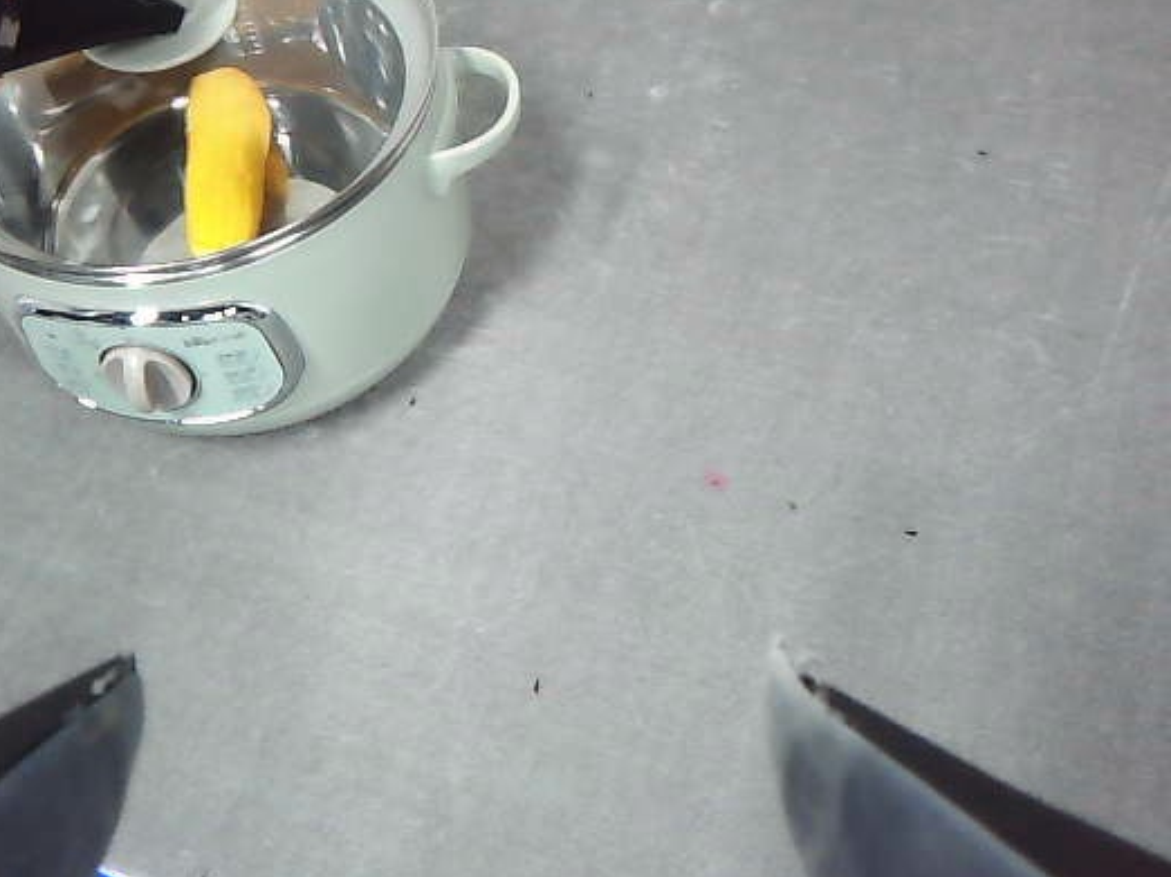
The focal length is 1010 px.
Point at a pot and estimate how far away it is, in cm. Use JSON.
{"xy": [389, 268], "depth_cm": 44.4}
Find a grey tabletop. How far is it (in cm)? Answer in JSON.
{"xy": [813, 357], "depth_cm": 51.1}
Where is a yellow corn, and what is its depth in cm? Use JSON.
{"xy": [232, 160], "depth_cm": 49.8}
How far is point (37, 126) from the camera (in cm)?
48.2
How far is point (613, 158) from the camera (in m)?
0.59
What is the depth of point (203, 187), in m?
0.49
